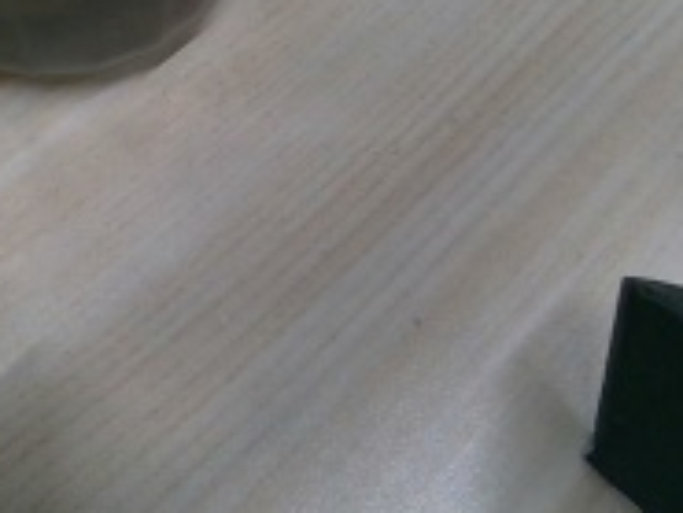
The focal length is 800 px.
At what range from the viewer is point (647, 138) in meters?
0.135

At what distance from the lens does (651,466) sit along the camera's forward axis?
89mm

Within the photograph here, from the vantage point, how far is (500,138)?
13.1 centimetres

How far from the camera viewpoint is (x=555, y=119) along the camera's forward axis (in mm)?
134

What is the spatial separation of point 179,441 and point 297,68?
0.212 feet

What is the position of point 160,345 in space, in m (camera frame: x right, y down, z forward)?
(-0.025, 0.012, 0.106)

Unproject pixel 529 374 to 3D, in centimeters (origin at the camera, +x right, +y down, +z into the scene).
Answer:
(2.4, 1.6, 11.2)

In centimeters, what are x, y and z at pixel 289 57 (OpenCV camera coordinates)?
(-0.9, -3.3, 13.3)

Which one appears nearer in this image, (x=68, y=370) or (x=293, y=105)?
(x=68, y=370)

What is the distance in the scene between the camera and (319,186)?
122mm

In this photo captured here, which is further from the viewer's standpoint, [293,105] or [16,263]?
[293,105]

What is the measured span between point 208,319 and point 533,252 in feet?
0.157

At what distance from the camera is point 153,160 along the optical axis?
0.120 metres

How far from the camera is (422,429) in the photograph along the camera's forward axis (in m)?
0.106

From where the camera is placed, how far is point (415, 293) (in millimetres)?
115

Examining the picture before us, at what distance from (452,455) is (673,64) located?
7.9 centimetres

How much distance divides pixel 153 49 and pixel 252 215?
0.117 ft

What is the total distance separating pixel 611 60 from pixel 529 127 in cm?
2.1

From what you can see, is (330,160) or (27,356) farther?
(330,160)

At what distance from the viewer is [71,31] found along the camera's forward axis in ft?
0.419

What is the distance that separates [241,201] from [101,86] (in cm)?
3.1
